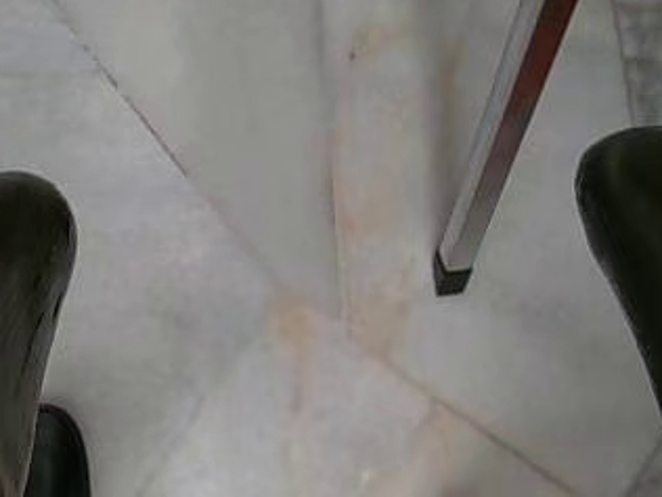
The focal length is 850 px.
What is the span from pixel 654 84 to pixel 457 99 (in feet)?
0.558

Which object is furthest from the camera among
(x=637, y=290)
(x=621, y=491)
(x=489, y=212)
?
(x=621, y=491)

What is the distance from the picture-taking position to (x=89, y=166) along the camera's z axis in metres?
0.634

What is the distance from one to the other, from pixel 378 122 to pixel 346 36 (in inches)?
2.89

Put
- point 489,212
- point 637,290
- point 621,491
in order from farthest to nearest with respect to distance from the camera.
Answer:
point 621,491, point 489,212, point 637,290

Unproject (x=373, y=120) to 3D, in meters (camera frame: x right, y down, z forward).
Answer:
(0.033, -0.103, 0.682)

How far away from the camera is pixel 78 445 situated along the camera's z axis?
0.622m

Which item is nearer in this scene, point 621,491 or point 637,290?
point 637,290

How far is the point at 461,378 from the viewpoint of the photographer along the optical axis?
2.290 feet

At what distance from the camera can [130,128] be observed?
0.640 metres

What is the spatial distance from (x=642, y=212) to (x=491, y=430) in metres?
0.632

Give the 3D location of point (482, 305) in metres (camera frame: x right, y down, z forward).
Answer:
(0.120, 0.044, 0.701)

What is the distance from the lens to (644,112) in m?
0.736

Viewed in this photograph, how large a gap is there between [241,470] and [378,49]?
0.352 meters

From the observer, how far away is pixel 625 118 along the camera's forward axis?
733 millimetres

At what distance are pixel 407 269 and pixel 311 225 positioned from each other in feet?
0.280

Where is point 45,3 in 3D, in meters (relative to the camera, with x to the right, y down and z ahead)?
(-0.222, -0.192, 0.624)

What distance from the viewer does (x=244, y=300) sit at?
2.167ft

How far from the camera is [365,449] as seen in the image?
2.236ft

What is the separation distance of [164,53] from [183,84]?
2.9cm

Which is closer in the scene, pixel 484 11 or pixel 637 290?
pixel 637 290

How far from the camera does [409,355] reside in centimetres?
68.9
